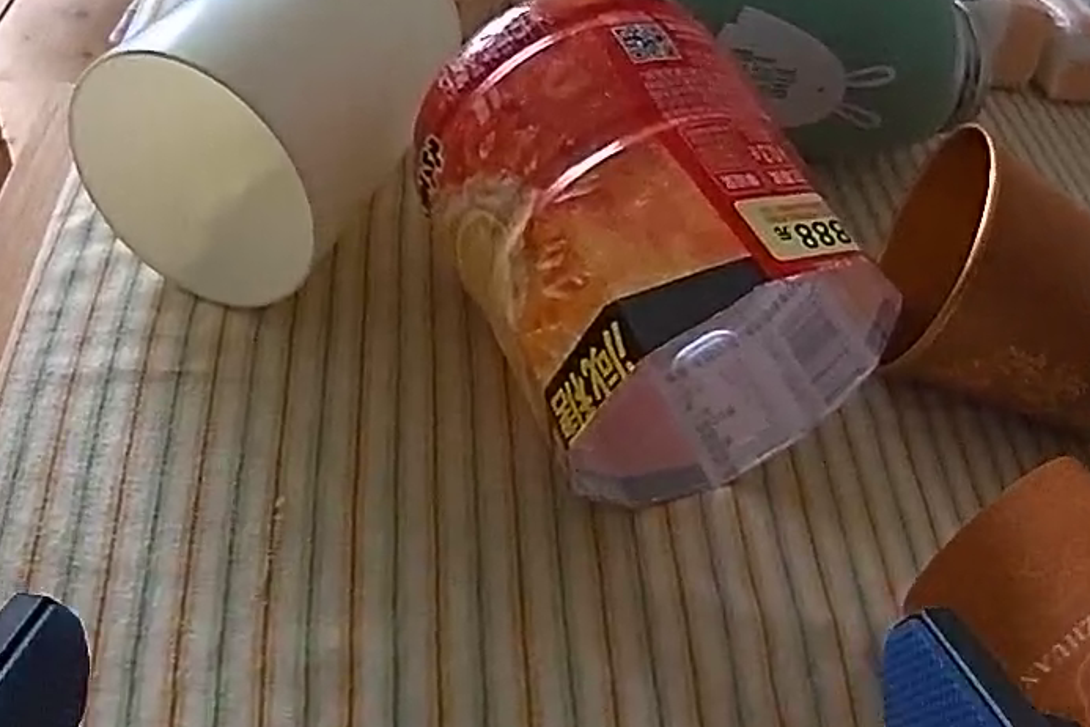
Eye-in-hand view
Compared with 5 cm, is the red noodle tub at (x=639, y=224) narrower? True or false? false
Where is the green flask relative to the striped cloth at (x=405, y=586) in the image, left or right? right
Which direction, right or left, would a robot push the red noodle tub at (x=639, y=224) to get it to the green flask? right
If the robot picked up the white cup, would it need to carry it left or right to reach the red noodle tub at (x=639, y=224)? right
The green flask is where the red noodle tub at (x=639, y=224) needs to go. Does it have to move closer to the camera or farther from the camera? farther
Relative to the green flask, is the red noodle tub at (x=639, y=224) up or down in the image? down
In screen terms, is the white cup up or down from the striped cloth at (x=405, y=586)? up
